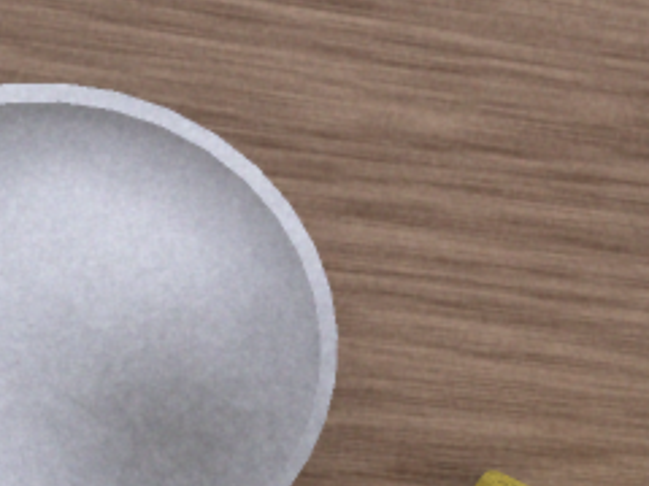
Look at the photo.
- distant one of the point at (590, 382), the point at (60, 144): point at (590, 382)
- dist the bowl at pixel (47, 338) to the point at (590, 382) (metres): 0.12
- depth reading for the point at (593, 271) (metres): 0.19
